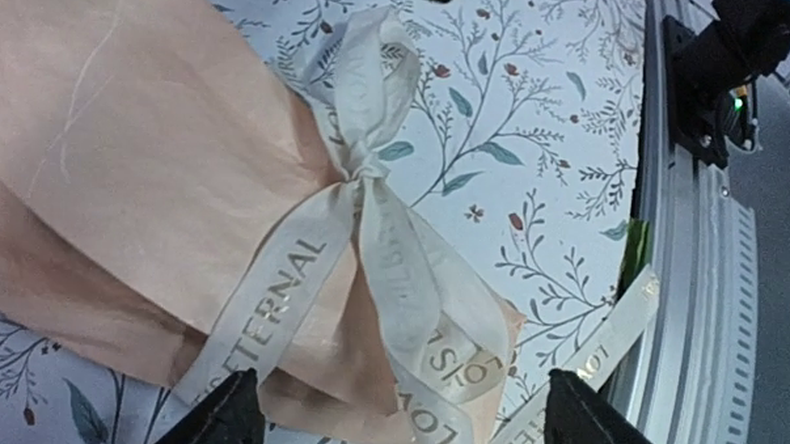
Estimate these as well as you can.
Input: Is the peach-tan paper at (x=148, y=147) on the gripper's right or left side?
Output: left
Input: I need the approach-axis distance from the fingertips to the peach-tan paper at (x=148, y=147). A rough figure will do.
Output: 8 cm
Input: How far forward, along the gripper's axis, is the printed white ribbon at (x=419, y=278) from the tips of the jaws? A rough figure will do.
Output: 7 cm
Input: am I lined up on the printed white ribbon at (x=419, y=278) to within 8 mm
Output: nope
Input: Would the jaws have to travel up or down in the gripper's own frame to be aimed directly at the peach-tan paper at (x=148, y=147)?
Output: up
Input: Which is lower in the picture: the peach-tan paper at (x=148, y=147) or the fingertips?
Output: the fingertips
